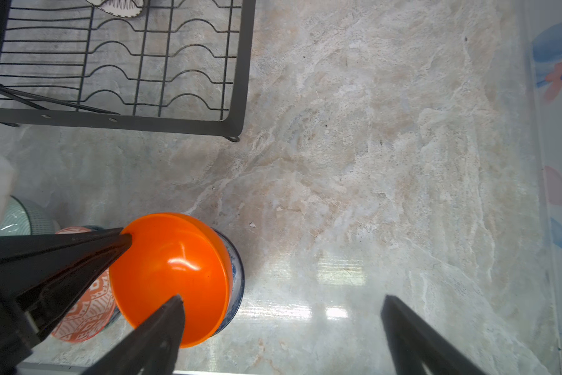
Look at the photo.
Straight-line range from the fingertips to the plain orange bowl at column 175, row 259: 15 centimetres.
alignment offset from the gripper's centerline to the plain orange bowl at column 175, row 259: 10 centimetres left and 6 centimetres down.
